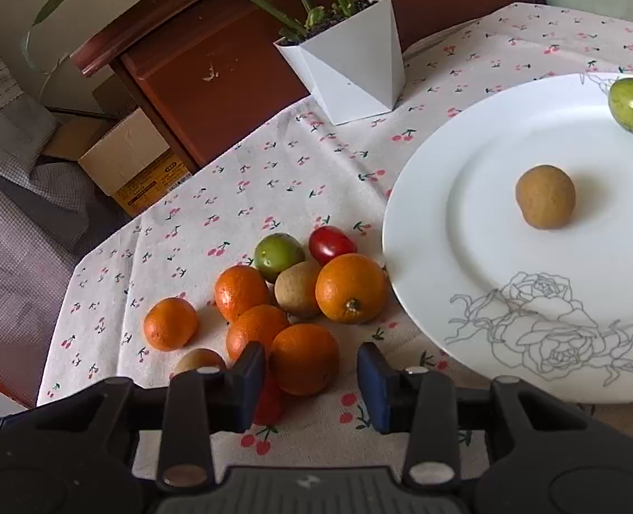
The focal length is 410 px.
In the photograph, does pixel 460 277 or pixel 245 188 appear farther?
pixel 245 188

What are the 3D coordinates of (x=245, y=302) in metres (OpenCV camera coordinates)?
(-0.034, 0.022, 0.199)

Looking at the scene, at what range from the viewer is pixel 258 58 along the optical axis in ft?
1.173

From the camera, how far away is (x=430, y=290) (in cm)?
16.7

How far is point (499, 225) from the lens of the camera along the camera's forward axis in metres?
0.181

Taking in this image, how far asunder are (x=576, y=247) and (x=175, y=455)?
0.165m

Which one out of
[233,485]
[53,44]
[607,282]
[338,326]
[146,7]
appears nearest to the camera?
[233,485]

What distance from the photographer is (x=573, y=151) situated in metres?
0.186

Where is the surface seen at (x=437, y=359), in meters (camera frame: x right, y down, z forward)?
(0.047, 0.040, 0.155)

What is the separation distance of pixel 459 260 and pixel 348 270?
4.9cm

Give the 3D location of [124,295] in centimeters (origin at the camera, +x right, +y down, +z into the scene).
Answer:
(-15.1, 3.1, 30.5)

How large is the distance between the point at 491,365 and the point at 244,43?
340 millimetres

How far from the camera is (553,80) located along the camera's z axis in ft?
0.702

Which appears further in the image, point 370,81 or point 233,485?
point 370,81

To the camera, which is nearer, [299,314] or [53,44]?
[299,314]

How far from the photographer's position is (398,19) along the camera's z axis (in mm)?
366

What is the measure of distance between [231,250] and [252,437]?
0.471 feet

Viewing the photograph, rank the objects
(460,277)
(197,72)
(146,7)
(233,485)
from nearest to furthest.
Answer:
1. (233,485)
2. (460,277)
3. (146,7)
4. (197,72)

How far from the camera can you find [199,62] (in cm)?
34.4

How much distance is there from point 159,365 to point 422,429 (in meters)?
0.197

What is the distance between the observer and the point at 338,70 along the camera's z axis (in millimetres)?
290

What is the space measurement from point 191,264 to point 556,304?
235mm

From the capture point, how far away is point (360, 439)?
0.147m
